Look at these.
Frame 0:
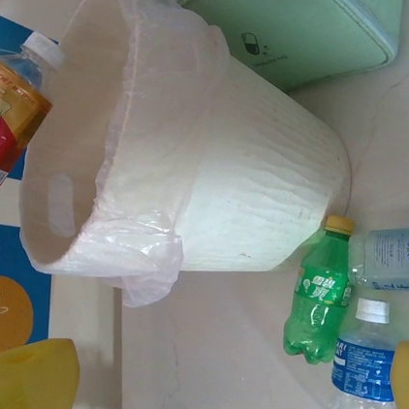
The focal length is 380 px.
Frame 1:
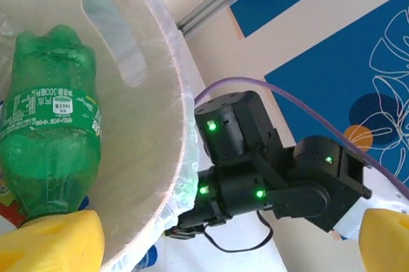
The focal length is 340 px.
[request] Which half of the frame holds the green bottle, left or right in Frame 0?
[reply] right
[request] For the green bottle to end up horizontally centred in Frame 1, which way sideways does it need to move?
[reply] right
